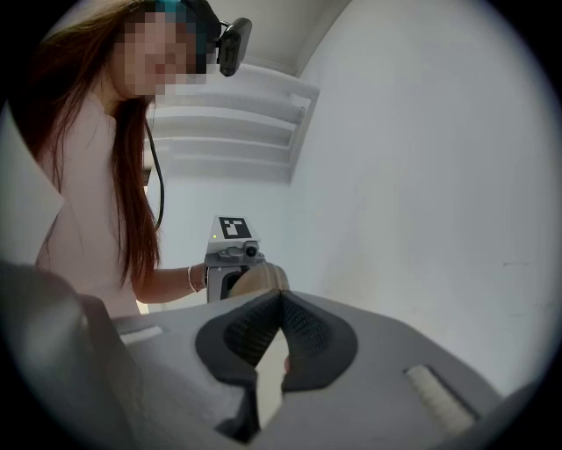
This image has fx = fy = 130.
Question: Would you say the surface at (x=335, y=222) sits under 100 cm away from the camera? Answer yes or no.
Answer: Yes

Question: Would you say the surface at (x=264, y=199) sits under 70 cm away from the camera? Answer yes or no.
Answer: No

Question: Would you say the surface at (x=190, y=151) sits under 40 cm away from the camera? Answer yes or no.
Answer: No

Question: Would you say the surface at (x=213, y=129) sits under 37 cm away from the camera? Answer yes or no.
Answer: No

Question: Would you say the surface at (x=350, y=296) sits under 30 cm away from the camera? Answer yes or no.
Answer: No

